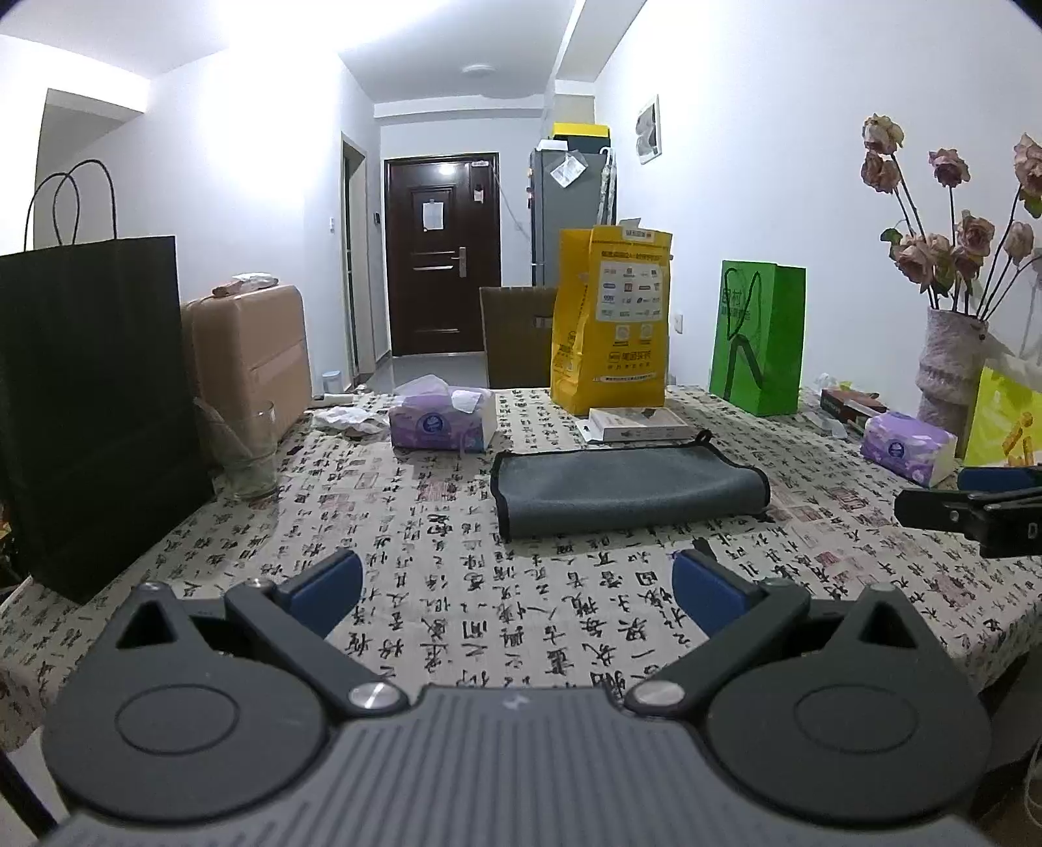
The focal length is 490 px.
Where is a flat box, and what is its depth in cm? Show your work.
Position in the image: (639, 424)
Endpoints: (587, 426), (693, 424)
Apparent size = √((693 − 587)² + (426 − 424)²) = 106 px
True size ≈ 15.9 cm
Distance = focal length × true size / apparent size = 490 × 15.9 / 106 = 73.5 cm
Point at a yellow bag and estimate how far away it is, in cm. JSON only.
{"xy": [613, 344], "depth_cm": 74.4}
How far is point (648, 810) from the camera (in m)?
0.04
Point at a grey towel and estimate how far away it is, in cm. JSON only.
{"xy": [626, 485], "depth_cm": 52.3}
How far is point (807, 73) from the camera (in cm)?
88.6
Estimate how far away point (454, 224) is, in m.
4.61
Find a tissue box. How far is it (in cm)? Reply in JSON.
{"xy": [444, 421], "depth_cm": 64.4}
